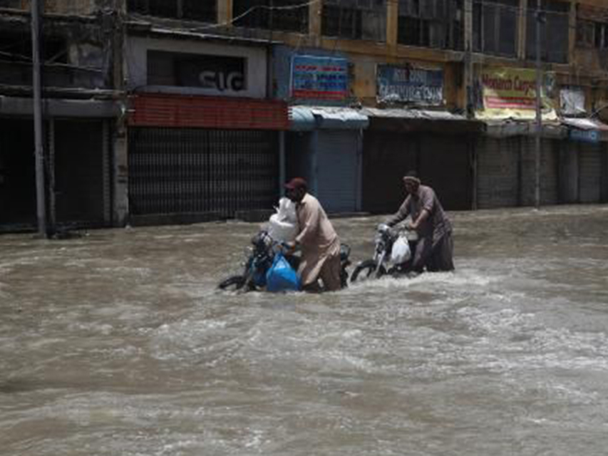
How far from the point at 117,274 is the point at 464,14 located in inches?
806

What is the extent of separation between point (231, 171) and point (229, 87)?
2.06m

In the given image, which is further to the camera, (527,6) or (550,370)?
(527,6)

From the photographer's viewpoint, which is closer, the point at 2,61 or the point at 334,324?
the point at 334,324

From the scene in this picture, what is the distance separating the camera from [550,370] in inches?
299

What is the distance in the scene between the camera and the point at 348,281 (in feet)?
39.9

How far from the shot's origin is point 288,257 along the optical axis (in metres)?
11.1

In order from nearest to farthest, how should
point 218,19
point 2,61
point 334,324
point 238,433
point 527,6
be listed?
point 238,433, point 334,324, point 2,61, point 218,19, point 527,6

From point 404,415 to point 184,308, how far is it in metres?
4.75

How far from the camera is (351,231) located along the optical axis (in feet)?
74.3

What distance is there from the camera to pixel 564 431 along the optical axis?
19.4 ft

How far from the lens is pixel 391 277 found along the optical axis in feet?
40.4

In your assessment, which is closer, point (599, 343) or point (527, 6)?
point (599, 343)

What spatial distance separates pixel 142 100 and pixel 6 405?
54.4 feet

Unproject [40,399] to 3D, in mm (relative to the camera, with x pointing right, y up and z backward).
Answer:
(-1733, -1127, -6778)

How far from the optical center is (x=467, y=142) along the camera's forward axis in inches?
1254

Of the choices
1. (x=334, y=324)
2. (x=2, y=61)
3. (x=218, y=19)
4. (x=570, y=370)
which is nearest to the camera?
(x=570, y=370)

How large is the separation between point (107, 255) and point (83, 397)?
1009cm

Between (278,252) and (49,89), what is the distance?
1171 centimetres

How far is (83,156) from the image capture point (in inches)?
886

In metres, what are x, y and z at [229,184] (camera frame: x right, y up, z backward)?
(-1.81, 1.07, -25.14)

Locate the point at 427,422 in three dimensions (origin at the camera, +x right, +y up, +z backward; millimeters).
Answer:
(744, -1171, -6186)

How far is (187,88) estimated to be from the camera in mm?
24070
